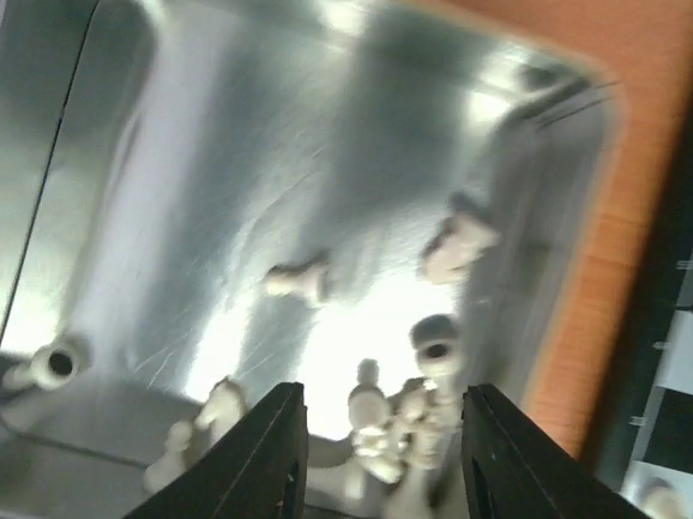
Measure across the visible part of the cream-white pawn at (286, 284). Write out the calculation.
Actual span ≈ 2.4 cm
Endpoints: (264, 284), (325, 284)
Span in the image = 325 - 264 = 61 px
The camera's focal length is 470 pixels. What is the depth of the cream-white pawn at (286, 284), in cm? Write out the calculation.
Depth = focal length × actual span / span in the image = 470 × 2.4 / 61 = 18.5 cm
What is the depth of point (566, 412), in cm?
20.2
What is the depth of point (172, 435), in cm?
17.9
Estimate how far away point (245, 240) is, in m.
0.19
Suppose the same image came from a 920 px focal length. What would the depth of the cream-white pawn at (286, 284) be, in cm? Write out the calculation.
Depth = focal length × actual span / span in the image = 920 × 2.4 / 61 = 36.2 cm
